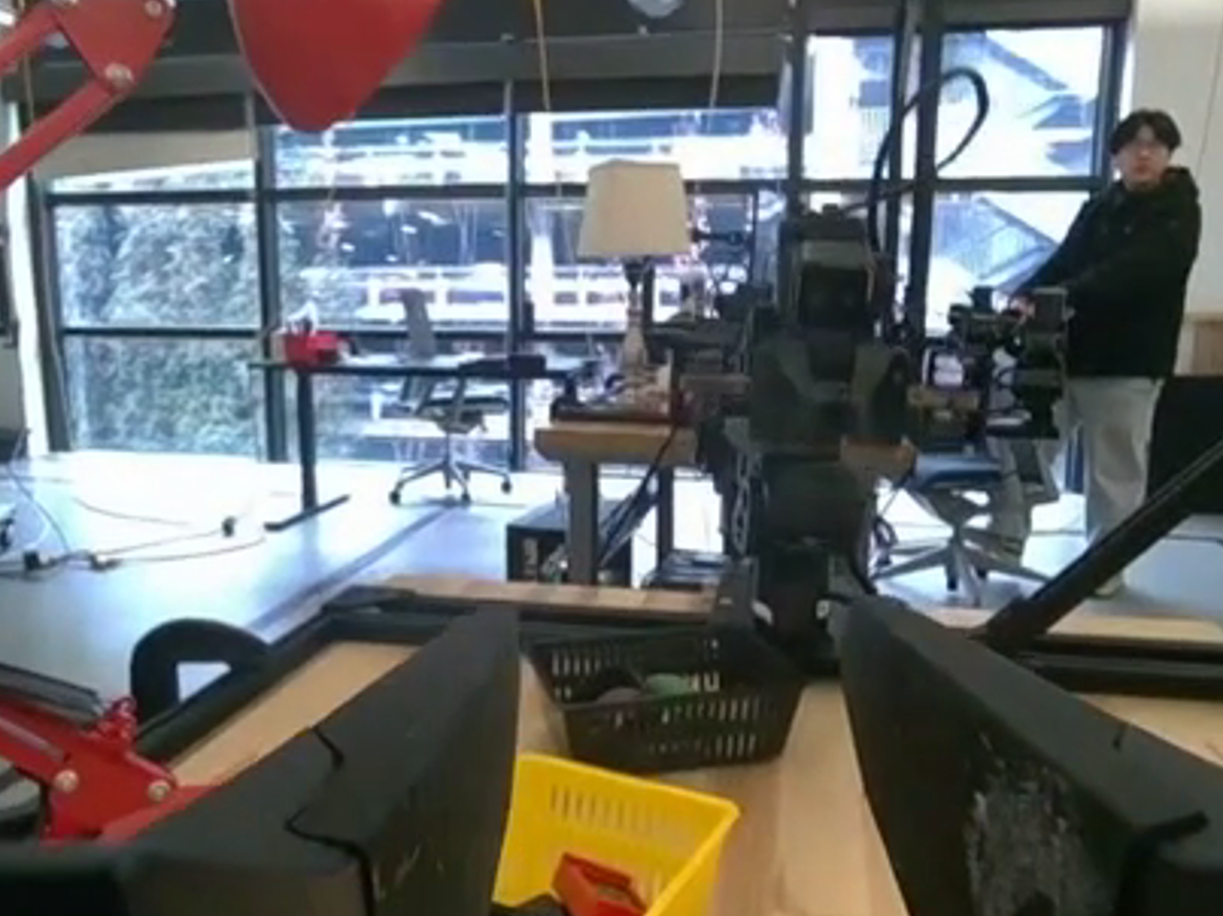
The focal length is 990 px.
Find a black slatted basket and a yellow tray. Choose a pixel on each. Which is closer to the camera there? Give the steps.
Black slatted basket: pixel (675, 699), depth ≈ 57.4 cm
Yellow tray: pixel (641, 826), depth ≈ 43.8 cm
Depths: 43.8 < 57.4
Closer to the camera: yellow tray
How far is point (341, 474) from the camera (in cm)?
484.4
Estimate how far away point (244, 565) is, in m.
3.945
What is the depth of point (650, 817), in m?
0.436
